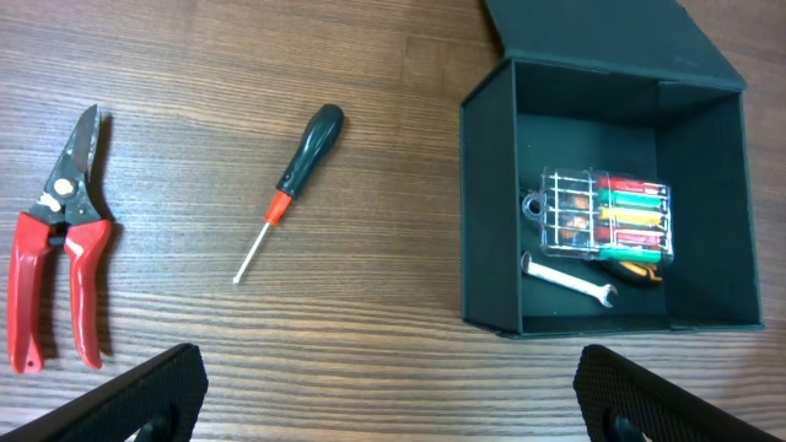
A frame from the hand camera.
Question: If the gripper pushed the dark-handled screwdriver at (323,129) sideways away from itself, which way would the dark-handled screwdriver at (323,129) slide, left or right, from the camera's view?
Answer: Left

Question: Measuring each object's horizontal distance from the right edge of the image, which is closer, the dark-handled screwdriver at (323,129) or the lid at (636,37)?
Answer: The lid

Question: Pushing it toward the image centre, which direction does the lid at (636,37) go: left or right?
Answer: Left

